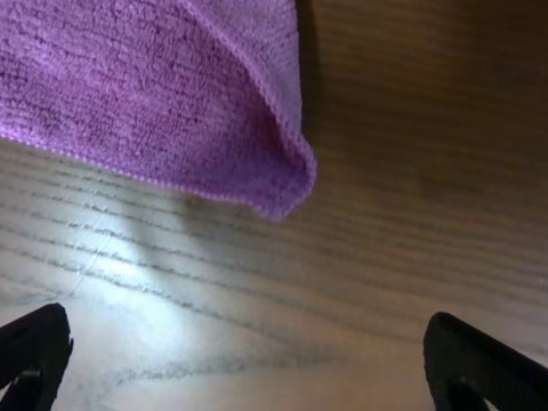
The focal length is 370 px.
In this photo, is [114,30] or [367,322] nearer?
[114,30]

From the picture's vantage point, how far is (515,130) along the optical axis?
0.134 meters

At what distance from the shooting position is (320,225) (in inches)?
5.50

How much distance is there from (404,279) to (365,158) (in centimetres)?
4.9

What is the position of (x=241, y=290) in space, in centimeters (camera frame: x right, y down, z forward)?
(-1.3, 3.3, 14.5)

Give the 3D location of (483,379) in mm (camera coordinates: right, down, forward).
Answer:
(41, 35, 77)

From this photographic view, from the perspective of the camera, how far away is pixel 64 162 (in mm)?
131

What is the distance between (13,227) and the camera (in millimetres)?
136

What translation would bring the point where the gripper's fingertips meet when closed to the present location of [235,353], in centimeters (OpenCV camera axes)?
(-0.8, 2.6, 5.6)

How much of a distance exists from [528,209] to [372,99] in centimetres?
7.0

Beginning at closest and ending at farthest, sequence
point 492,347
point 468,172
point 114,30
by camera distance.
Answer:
point 492,347, point 114,30, point 468,172

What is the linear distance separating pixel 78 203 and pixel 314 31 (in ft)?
0.346

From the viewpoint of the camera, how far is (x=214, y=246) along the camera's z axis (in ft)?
0.460

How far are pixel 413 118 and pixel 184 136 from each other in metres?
0.080

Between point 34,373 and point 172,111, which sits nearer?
point 34,373

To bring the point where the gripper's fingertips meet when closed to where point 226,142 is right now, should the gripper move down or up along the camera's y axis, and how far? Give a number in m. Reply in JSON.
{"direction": "up", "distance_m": 0.056}

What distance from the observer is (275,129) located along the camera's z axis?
4.53 inches

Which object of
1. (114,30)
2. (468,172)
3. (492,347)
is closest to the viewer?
(492,347)

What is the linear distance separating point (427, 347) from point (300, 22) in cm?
10.6

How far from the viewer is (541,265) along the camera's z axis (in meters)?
0.146

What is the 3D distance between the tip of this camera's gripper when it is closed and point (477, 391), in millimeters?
52

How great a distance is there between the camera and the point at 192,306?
0.478 feet

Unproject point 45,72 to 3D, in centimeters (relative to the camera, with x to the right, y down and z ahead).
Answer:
(-7.7, -4.5, 11.8)

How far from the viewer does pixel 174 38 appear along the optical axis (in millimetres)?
118

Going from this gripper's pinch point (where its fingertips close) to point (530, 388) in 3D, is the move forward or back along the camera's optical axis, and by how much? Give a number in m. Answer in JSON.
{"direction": "back", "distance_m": 0.030}

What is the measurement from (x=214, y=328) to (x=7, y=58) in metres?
0.121

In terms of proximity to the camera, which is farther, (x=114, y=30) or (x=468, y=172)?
(x=468, y=172)
